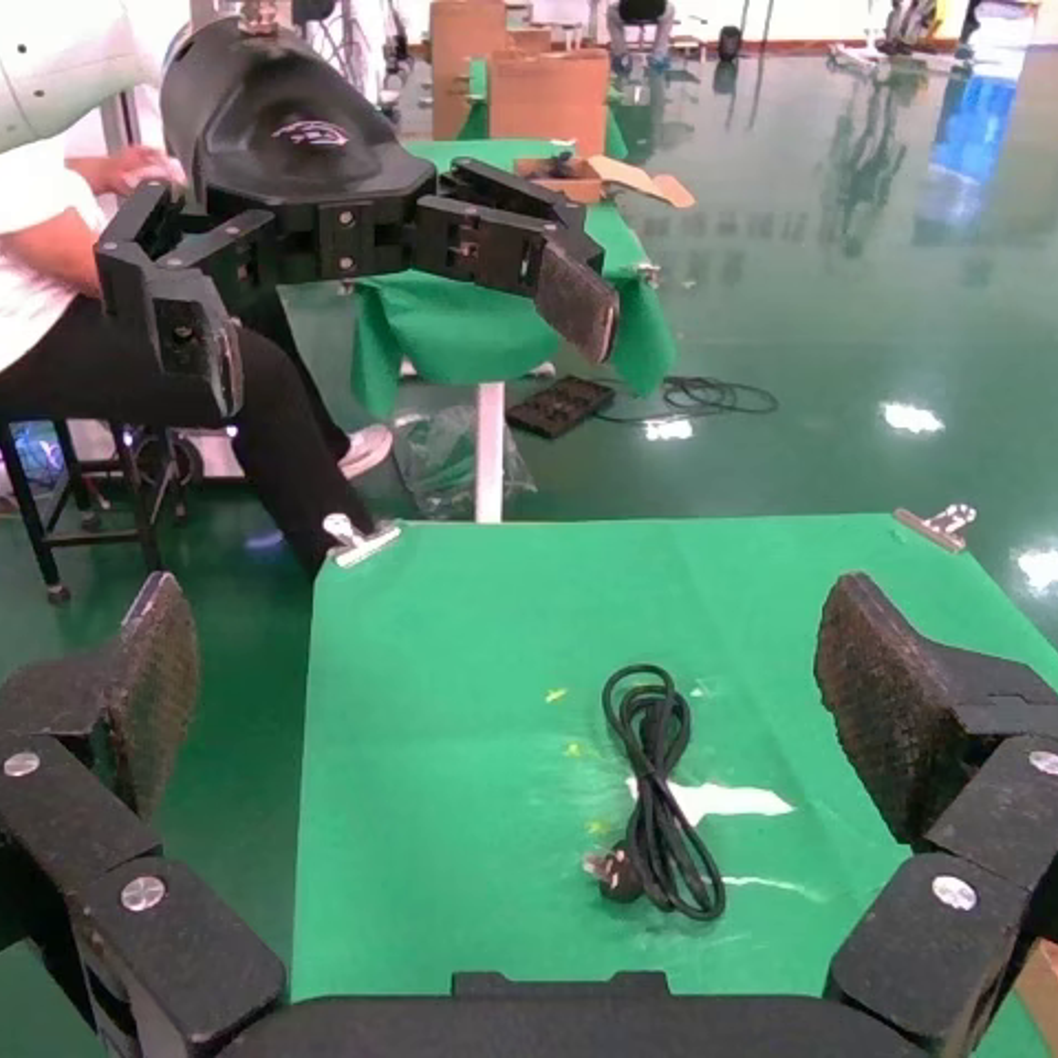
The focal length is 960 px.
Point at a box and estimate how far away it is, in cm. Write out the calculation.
Position in the image: (547, 89)
Edges: (490, 102), (607, 102)
Size in the image = 607 - 490 = 117 px
Real size ≈ 38.6 cm
Depth = focal length * real size / size in the image = 960 * 38.6 / 117 = 316.7 cm
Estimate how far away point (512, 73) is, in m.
3.10
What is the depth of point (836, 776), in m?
0.66
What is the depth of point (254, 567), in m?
1.87
